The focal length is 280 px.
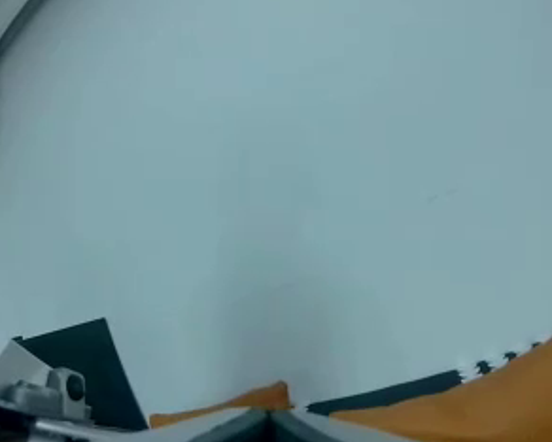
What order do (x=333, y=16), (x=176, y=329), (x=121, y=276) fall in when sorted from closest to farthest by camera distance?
(x=333, y=16) → (x=176, y=329) → (x=121, y=276)

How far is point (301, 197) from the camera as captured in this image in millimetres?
656

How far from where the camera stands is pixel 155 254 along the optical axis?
0.784m

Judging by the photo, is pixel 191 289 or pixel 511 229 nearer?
pixel 511 229

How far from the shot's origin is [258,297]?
67.3cm

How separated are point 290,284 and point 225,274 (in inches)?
6.72

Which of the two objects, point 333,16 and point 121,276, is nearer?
point 333,16

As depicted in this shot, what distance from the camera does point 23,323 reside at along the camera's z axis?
1.058m

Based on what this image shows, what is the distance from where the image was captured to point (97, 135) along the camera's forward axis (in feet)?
2.964

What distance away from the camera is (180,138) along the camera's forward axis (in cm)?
77.9

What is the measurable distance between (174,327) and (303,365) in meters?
0.384

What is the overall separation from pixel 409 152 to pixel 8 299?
1766 mm

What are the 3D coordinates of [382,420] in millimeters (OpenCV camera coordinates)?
(193, 346, 412)

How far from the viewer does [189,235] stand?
748 mm

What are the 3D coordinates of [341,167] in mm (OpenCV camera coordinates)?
(144, -121, 631)

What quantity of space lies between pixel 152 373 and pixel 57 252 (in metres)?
0.621

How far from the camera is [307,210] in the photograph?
64.9 centimetres

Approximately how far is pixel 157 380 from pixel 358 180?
819mm

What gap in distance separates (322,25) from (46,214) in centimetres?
118.5

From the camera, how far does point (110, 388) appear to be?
73.9 cm

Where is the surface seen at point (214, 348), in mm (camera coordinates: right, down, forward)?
(-166, 340, 705)

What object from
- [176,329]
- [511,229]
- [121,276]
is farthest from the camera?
[121,276]
